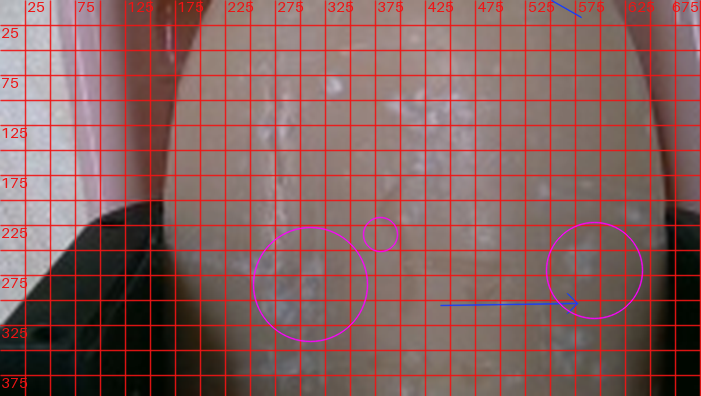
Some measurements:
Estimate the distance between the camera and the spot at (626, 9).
Its depth is about 10.7 cm.
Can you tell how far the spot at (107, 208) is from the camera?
9.9 cm or so.
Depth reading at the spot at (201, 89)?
7.9 cm, roughly.
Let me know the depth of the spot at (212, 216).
Estimated at 7.6 cm.
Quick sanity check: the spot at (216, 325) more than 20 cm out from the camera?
No
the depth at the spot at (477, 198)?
7.2 cm, roughly.
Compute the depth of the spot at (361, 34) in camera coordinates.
The spot at (361, 34) sits about 7.5 cm away.
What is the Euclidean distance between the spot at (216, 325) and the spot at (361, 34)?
Just about 3.1 cm.
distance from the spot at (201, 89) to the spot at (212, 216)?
Looks like 1.3 cm.
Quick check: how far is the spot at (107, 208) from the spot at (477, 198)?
Estimated: 5.0 cm.
